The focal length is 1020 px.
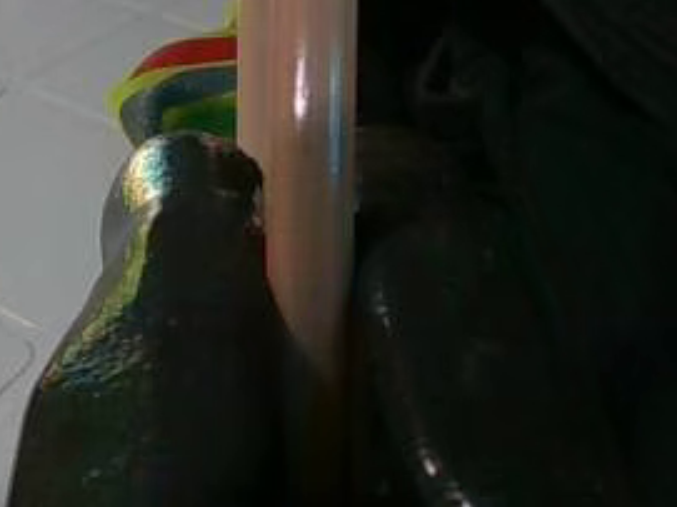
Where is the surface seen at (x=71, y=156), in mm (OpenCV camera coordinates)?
(-89, -33, 332)

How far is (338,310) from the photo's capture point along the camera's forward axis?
70mm

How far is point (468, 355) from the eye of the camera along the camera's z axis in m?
0.06

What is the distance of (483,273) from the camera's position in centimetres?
6.9

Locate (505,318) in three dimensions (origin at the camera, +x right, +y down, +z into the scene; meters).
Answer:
(0.010, 0.004, 0.067)

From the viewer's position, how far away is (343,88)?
0.234 feet

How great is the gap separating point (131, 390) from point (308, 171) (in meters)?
0.02

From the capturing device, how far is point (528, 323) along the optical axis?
0.07 meters

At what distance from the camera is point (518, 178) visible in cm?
24.2

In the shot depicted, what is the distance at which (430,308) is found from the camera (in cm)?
6.6

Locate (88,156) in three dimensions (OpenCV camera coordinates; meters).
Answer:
(-0.084, -0.033, 0.333)

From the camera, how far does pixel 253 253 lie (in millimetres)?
72

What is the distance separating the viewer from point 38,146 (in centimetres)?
33.6
